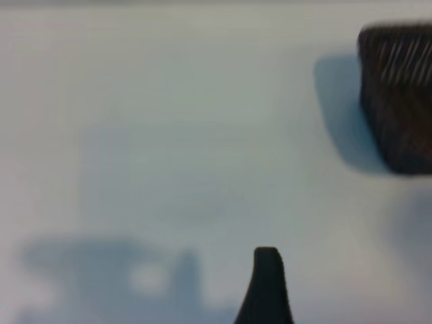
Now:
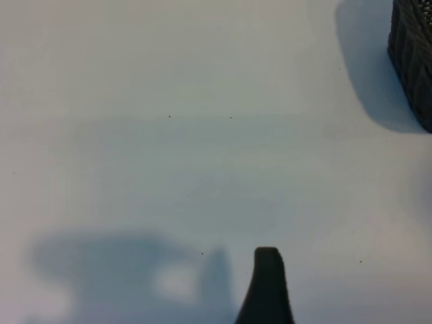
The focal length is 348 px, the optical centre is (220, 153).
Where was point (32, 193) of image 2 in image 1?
[58, 233]
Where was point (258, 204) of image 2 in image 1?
[242, 241]
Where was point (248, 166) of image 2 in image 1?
[235, 208]
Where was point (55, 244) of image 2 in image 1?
[78, 276]
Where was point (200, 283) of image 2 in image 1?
[195, 307]
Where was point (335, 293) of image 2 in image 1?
[303, 314]
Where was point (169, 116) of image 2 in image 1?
[170, 165]
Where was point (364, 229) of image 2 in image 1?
[328, 260]
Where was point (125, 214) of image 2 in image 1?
[134, 250]
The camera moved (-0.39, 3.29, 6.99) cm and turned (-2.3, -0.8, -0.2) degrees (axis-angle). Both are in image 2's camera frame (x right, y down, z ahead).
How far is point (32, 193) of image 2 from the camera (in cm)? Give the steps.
In image 1: (58, 233)
Lens distortion: small
Corrected for the turn = (58, 233) rotated by (2.3, 0.8, 0.2) degrees = (65, 217)
Shift in x = 65 - 32 = 33 px
Pixels from centre = 65 - 220 = -155 px
Depth = (focal length * move right - pixels from centre * move ahead) / shift = (348 * (-0.39) - (-155) * 6.99) / 33 = (-135.72 - (-1083.45)) / 33 = 947.73 / 33 = 28.7 cm
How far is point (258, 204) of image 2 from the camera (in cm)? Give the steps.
In image 1: (242, 241)
Lens distortion: small
Corrected for the turn = (242, 241) rotated by (2.3, 0.8, 0.2) degrees = (246, 226)
Shift in y = 226 - 204 = 22 px
Pixels from centre = 226 - 153 = 73 px
Depth = (focal length * move down - pixels from centre * move ahead) / shift = (348 * 3.29 - 73 * 6.99) / 22 = (1144.92 - 510.27) / 22 = 634.65 / 22 = 28.8 cm
